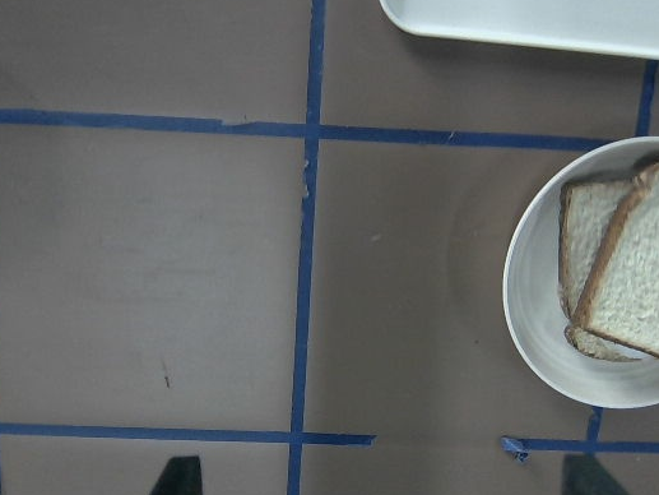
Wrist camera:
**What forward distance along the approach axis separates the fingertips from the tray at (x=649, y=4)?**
The forward offset of the tray at (x=649, y=4) from the gripper's fingertips along the tool axis is 0.272 m.

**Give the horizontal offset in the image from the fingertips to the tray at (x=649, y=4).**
The horizontal offset in the image from the tool tip to the tray at (x=649, y=4) is 0.210 m to the right.

